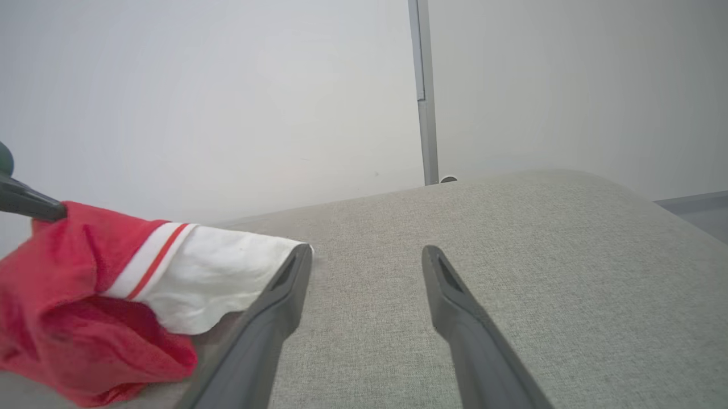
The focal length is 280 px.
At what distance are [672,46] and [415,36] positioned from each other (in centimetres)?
51.3

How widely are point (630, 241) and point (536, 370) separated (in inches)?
6.87

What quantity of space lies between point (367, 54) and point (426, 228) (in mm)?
365

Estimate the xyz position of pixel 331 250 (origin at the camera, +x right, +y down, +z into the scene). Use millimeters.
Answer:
(-33, 51, 303)

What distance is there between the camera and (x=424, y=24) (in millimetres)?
501

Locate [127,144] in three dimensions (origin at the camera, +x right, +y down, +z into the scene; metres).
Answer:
(-0.492, -0.122, 0.577)

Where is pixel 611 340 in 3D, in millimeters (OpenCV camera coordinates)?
(160, 89, 173)

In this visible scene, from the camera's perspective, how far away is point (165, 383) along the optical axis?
0.199 m

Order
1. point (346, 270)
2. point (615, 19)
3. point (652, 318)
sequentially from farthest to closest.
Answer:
point (615, 19)
point (346, 270)
point (652, 318)

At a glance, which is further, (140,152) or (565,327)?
(140,152)

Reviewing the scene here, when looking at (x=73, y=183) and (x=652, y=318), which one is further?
(x=73, y=183)

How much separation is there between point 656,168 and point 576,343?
0.721 metres

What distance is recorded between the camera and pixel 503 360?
0.199ft

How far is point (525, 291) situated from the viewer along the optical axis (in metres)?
0.217

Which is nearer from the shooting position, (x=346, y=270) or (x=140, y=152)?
(x=346, y=270)

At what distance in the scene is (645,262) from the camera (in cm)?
22.4

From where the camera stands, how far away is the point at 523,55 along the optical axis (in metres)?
0.525

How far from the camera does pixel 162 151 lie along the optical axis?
23.10 inches

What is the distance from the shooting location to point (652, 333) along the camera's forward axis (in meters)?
0.172

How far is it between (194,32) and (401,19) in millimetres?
367

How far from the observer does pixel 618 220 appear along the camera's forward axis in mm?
278

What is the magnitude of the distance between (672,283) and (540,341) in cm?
12.4

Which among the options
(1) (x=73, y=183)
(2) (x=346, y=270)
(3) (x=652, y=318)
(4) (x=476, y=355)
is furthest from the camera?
(1) (x=73, y=183)
